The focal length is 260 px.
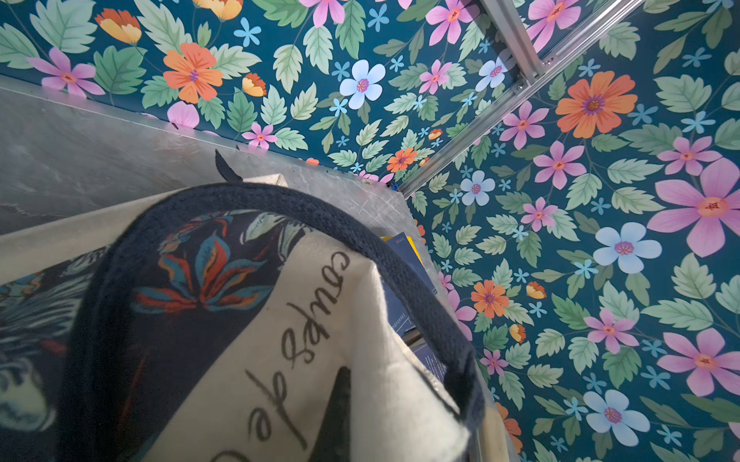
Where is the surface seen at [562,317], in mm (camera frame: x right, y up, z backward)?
(425, -163, -534)

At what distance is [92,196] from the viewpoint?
28.5 centimetres

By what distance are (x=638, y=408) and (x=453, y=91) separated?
2.120 ft

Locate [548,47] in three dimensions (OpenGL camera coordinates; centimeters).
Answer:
(38.1, 34.9, -51.5)

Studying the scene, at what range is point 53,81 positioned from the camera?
0.314 m

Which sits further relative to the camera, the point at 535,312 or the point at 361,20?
the point at 535,312

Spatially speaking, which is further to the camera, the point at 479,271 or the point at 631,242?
the point at 479,271

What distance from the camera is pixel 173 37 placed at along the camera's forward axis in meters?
0.321

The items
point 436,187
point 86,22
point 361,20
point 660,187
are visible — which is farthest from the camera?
point 436,187

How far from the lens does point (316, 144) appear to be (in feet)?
1.780

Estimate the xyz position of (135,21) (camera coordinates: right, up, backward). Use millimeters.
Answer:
(-257, 231, -298)

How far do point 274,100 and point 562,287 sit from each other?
2.146 feet

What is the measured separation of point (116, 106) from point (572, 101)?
0.795m

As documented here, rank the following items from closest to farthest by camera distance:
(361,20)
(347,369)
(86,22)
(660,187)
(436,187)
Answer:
1. (347,369)
2. (86,22)
3. (361,20)
4. (660,187)
5. (436,187)

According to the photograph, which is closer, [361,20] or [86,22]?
[86,22]

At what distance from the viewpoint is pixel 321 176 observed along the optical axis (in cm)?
56.6

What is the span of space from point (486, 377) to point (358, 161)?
0.591 m

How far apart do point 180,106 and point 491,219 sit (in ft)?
2.167

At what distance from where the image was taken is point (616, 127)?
1.571 ft

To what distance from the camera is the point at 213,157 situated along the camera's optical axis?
412 mm

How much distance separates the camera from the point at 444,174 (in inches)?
28.38

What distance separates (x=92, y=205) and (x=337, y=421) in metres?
0.361

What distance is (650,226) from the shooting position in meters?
0.446
